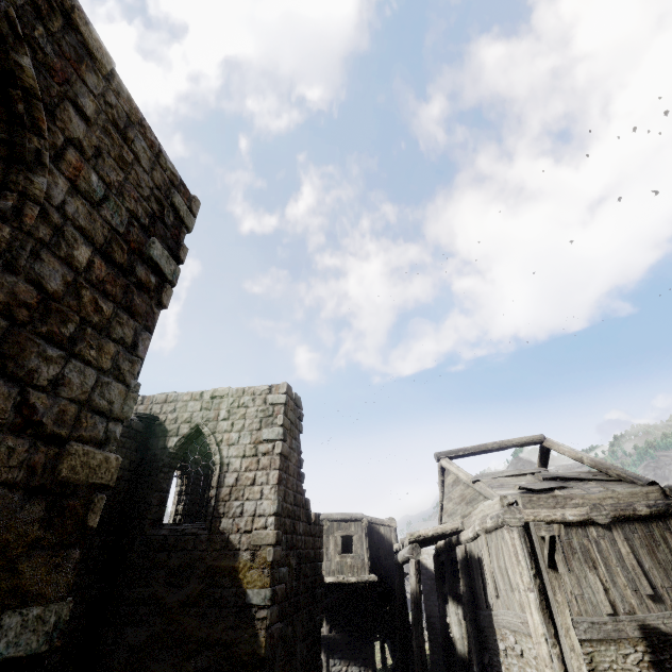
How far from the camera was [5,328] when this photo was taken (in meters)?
2.89

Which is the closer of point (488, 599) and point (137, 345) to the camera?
point (137, 345)

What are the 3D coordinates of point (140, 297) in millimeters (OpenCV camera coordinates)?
(-2596, -515, 4536)

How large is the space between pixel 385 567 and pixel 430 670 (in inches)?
483

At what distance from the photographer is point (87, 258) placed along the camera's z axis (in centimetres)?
377

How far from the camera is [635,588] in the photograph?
8.86 metres

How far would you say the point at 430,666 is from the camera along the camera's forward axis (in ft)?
85.3

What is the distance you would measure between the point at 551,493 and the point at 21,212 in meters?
13.7

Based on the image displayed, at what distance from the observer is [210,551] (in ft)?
31.4

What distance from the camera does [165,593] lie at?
923cm

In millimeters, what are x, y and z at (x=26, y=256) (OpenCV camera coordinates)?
(-2825, -721, 3111)

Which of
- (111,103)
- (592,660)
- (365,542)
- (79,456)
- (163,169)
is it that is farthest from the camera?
(365,542)

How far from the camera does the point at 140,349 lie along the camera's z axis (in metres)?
4.45

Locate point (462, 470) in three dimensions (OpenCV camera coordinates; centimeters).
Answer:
(507, 542, 1367)

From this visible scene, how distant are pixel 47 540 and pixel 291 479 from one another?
8913 mm

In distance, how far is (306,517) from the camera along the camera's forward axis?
41.1 feet

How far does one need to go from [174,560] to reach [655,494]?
1428cm

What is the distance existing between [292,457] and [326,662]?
1426 cm

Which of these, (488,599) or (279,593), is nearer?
(279,593)

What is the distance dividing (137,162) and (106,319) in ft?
7.73

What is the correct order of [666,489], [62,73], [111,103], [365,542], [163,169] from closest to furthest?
1. [62,73]
2. [111,103]
3. [163,169]
4. [666,489]
5. [365,542]

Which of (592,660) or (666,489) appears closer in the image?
(592,660)

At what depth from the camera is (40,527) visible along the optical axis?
3.02 metres
